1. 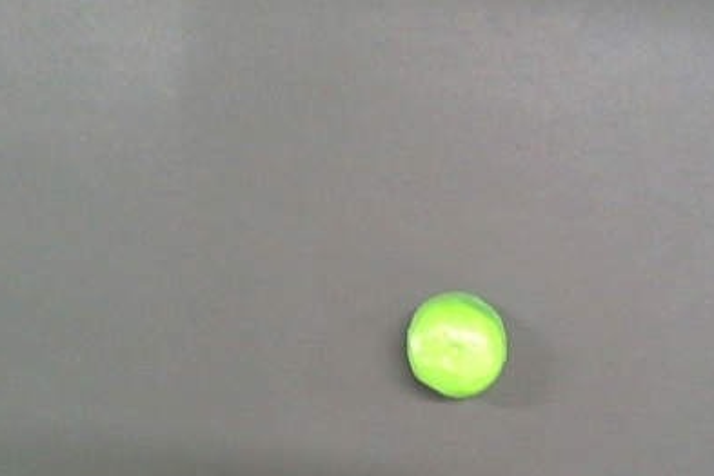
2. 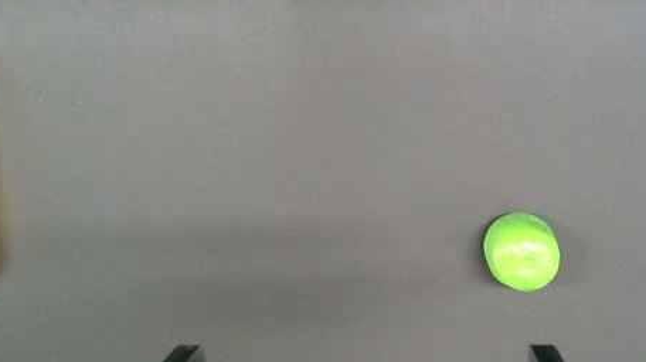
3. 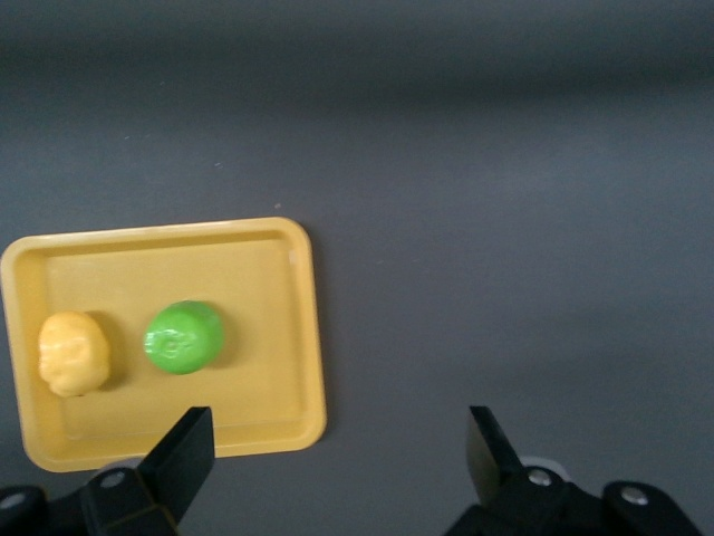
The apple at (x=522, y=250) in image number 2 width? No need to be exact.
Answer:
around 74 millimeters
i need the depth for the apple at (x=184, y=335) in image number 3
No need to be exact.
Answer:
around 433 millimeters
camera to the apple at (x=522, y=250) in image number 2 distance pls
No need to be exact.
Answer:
around 532 millimeters
